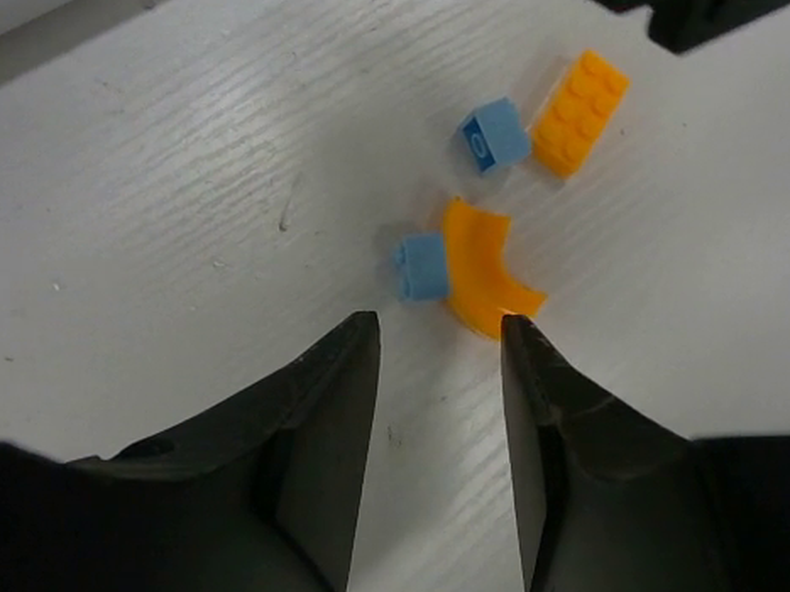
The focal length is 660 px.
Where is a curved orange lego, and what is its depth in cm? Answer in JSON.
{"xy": [488, 293], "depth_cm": 17.1}
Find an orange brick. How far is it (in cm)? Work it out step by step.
Pixel: (584, 102)
Opposite edges: (546, 165), (608, 62)
Apparent size = √((608 - 546)² + (165 - 62)²) = 120 px
True size ≈ 3.4 cm
Distance from the camera = focal length × true size / apparent size = 660 × 3.4 / 120 = 18.7 cm
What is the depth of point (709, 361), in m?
0.195
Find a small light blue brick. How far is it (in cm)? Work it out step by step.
Pixel: (498, 141)
Opposite edges: (483, 107), (508, 165)
Apparent size = √((508 - 483)² + (165 - 107)²) = 63 px
True size ≈ 1.6 cm
Distance from the camera = focal length × true size / apparent size = 660 × 1.6 / 63 = 16.8 cm
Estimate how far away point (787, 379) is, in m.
0.202
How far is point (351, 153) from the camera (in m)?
0.172
